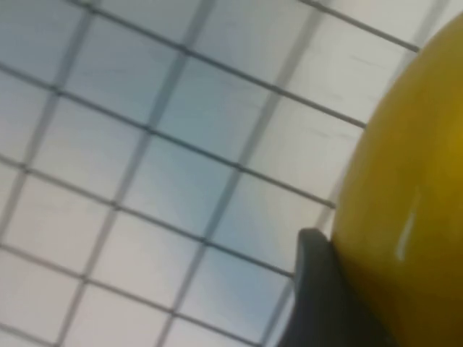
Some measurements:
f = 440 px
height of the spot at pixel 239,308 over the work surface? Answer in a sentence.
Measured up from the work surface, the spot at pixel 239,308 is at 0.0 inches.
